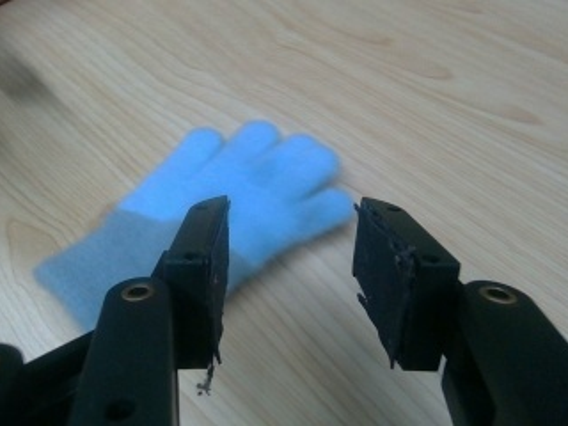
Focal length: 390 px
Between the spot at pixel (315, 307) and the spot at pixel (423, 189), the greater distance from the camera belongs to the spot at pixel (423, 189).
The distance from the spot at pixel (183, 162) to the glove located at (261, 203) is 4.5 centimetres.
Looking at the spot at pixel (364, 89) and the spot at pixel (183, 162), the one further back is the spot at pixel (364, 89).
